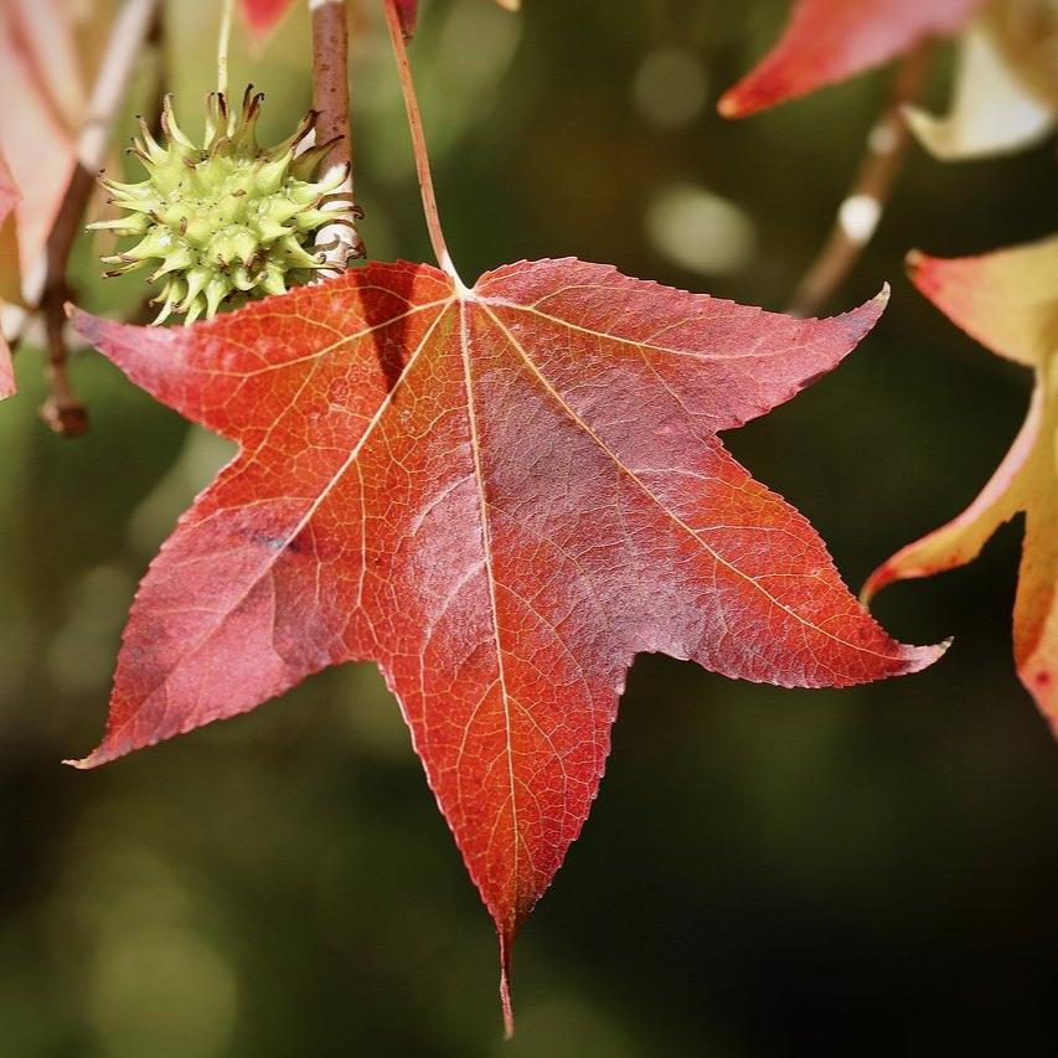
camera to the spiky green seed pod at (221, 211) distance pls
approx. 21.1 cm
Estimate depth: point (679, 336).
approx. 21.3 cm
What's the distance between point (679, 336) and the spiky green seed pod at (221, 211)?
approx. 6.0 cm
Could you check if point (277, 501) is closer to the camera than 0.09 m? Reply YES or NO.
NO
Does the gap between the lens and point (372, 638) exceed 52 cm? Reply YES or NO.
NO
